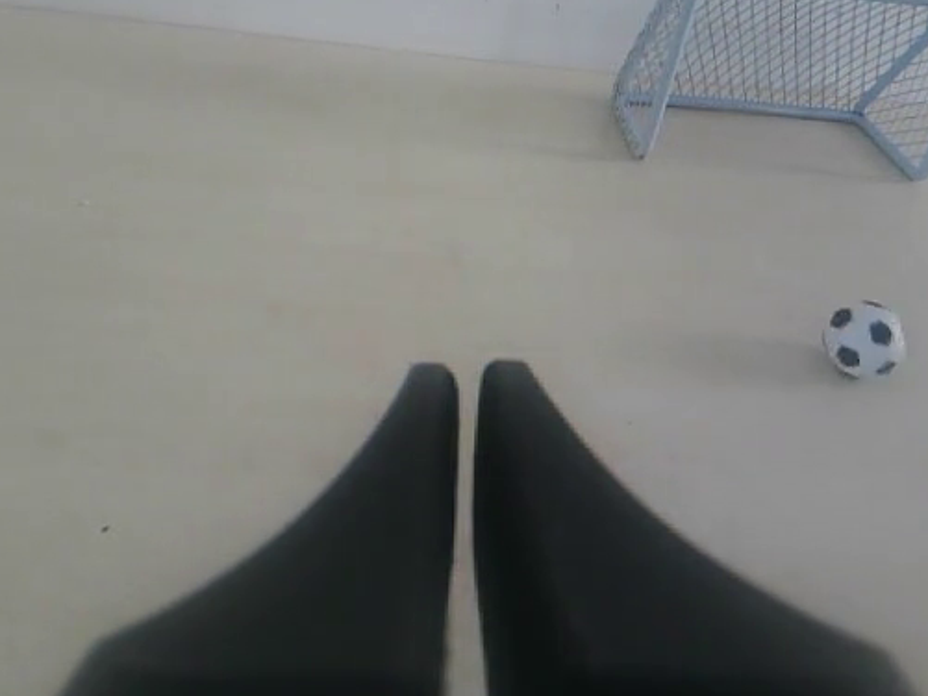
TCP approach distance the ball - 27 cm
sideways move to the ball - 18 cm to the right
